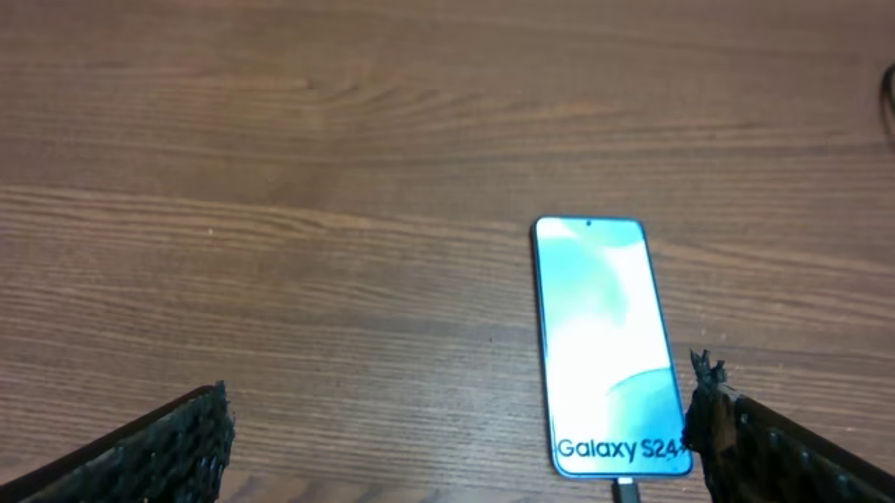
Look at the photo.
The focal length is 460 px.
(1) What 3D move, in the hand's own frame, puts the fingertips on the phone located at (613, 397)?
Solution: Right 93 millimeters, down 114 millimeters, forward 123 millimeters.
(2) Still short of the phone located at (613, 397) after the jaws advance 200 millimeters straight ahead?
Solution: No.
